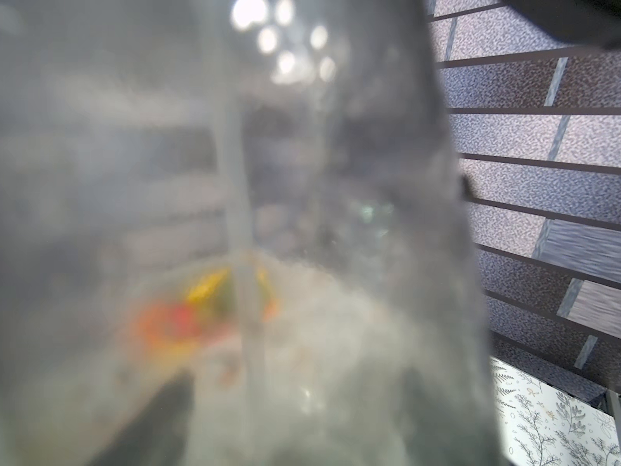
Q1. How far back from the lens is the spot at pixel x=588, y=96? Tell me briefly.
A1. 46.5cm.

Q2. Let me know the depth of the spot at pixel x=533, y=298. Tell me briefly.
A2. Roughly 56.5cm.

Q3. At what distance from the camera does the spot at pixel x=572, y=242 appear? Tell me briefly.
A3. Somewhere near 51.2cm.

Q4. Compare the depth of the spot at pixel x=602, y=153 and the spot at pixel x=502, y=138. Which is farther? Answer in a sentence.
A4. The spot at pixel x=502, y=138 is deeper.

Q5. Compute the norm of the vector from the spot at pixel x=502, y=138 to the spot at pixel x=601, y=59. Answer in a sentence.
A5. My estimate is 15.3cm.

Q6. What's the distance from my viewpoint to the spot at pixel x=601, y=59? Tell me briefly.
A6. 44.7cm or so.

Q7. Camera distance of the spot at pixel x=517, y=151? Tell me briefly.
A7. About 53.6cm.

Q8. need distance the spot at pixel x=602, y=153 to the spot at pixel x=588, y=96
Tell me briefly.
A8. Approximately 9.3cm.

